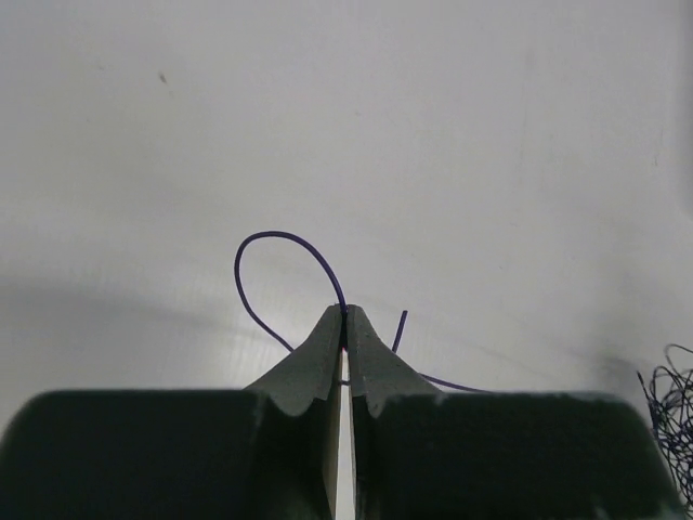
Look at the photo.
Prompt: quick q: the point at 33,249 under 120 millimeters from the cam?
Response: No.

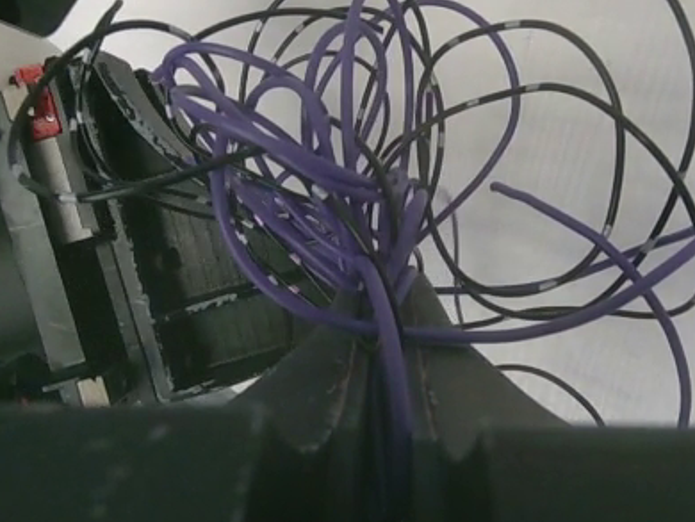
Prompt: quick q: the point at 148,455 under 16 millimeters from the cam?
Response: No.

